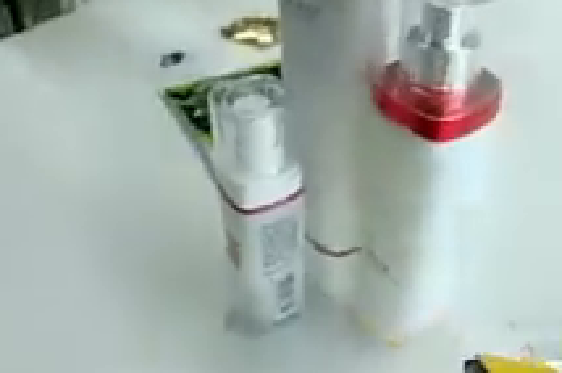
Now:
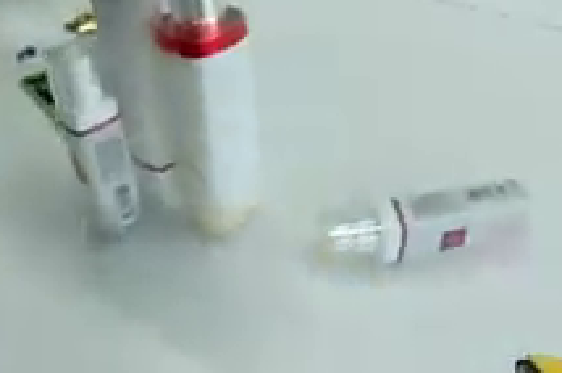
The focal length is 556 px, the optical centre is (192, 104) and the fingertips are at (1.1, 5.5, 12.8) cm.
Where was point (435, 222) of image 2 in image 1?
out of view
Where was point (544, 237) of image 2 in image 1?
out of view
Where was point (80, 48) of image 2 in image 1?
[263, 98]
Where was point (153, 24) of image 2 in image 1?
[371, 75]
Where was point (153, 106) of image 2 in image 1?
[347, 175]
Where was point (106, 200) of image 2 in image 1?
[262, 287]
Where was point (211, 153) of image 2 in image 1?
[418, 257]
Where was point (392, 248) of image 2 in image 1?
out of view
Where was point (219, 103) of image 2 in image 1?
[450, 201]
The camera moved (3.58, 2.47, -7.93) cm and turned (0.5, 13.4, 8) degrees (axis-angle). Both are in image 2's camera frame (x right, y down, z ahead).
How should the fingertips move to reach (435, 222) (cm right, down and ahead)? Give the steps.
Same point in image 1: out of view, so can't triangulate
Depth by eye ≈ 26.9 cm
Right of the camera ≈ 12.8 cm
Down from the camera ≈ 6.3 cm
From the fingertips = (right, down, depth) − fingertips = (12.8, 6.3, 26.9) − (1.1, 5.5, 12.8) = (11.7, 0.8, 14.1) cm
Between the fingers? no
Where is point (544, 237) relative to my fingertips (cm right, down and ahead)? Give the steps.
Same point in image 1: out of view, so can't triangulate
Depth by eye ≈ 27.9 cm
Right of the camera ≈ 21.2 cm
Down from the camera ≈ 8.1 cm
From the fingertips = (right, down, depth) − fingertips = (21.2, 8.1, 27.9) − (1.1, 5.5, 12.8) = (20.1, 2.6, 15.1) cm
Between the fingers? no
